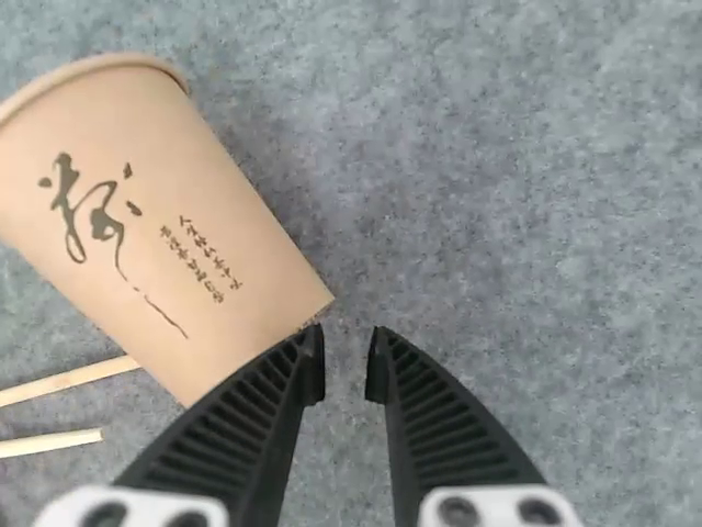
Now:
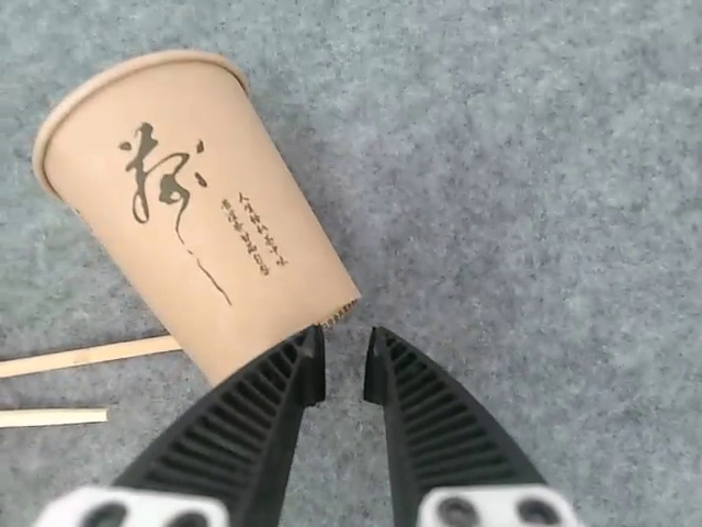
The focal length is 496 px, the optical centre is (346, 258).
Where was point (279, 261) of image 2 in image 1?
[233, 285]
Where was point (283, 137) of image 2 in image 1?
[237, 120]
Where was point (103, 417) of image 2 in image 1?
[98, 437]
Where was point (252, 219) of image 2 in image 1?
[198, 242]
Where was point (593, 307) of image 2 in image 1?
[587, 268]
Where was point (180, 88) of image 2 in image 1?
[95, 106]
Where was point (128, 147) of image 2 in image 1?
[49, 183]
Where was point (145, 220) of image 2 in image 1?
[82, 259]
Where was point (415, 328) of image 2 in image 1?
[400, 313]
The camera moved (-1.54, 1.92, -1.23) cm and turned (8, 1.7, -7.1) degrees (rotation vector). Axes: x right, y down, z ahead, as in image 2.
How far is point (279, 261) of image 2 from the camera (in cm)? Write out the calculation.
Same point in image 1: (233, 285)
Lens distortion: small
Without the rotation = (233, 285) rotated by (-8, -1.7, 7.1) degrees = (209, 340)
Disparity in y = 340 - 261 = 79 px
Pixels from centre = 340 - 258 = 82 px
Depth = (focal length * move down - pixels from centre * move ahead) / disparity = (496 * 1.92 - 82 * (-1.23)) / 79 = (952.32 - (-100.86)) / 79 = 1053.18 / 79 = 13.3 cm
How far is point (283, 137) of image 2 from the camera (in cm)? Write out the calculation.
Same point in image 1: (237, 120)
Lens distortion: small
Without the rotation = (237, 120) rotated by (-8, -1.7, 7.1) degrees = (238, 179)
Disparity in x = 238 - 283 = -45 px
Pixels from centre = 238 - 346 = -108 px
Depth = (focal length * move right - pixels from centre * move ahead) / disparity = (496 * (-1.54) - (-108) * (-1.23)) / (-45) = (-763.84 - 132.84) / (-45) = -896.68 / (-45) = 19.9 cm
